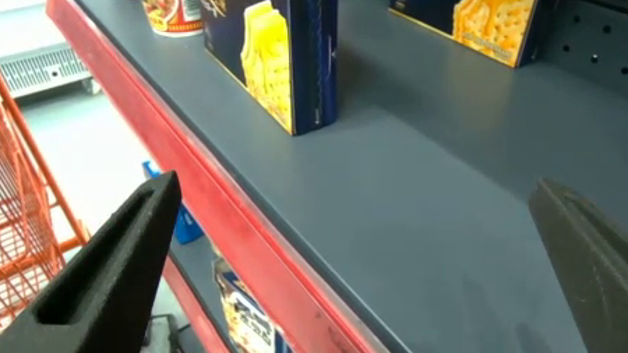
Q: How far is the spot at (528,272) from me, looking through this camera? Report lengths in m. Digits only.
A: 0.230
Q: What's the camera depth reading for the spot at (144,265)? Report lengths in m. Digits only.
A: 0.098
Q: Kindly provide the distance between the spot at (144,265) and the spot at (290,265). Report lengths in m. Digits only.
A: 0.153
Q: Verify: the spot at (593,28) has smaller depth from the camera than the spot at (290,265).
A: No.
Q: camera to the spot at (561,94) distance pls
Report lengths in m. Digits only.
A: 0.356
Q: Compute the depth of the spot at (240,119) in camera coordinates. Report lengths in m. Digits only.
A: 0.337
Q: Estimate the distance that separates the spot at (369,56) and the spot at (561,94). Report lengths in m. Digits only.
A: 0.161
